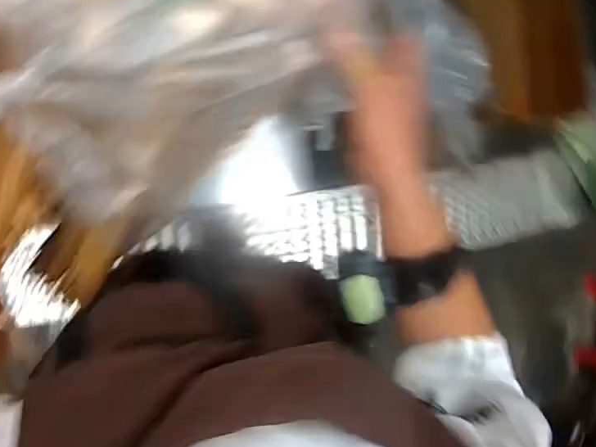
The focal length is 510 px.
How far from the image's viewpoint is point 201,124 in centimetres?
40.8

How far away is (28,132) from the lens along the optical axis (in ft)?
1.067

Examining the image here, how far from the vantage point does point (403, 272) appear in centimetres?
38.9

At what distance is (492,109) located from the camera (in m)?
1.180

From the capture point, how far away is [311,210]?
4.485ft

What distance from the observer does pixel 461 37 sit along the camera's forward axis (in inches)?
40.62

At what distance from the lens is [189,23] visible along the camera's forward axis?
0.323 m

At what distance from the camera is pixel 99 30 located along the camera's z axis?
0.310 metres

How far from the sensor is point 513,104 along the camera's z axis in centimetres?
153.7
